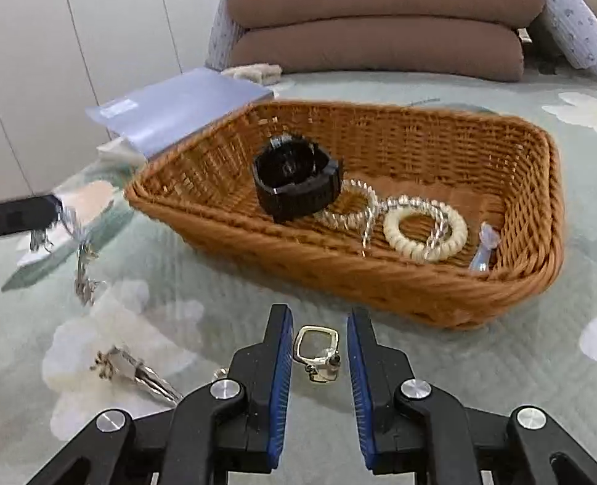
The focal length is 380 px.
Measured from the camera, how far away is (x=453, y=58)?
55.3 centimetres

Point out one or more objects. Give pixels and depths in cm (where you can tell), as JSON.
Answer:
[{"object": "black watch", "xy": [297, 177]}, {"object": "wicker basket", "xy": [519, 162], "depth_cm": 24.3}, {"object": "silver clip", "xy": [137, 368], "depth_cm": 20.4}, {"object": "chain", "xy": [82, 254]}, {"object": "blue-grey book", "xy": [180, 106], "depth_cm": 53.0}]

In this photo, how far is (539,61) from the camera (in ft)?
2.012

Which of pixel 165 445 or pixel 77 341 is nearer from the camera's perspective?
pixel 165 445

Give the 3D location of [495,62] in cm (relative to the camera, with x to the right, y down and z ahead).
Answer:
(32.8, -29.9, 51.9)

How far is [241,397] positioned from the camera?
78mm

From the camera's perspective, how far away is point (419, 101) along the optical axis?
48.4 centimetres

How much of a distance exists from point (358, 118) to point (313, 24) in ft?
1.506

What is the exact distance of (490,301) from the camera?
135 mm

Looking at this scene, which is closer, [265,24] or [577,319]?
[577,319]

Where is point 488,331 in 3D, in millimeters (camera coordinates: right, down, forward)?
(104, 51, 187)

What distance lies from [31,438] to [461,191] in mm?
357

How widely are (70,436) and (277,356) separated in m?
0.179

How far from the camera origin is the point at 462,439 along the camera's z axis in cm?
6.2

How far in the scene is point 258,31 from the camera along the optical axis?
0.721 metres

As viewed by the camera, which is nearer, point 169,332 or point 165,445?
point 165,445

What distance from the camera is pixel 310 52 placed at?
667mm

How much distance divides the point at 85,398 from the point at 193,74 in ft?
1.912
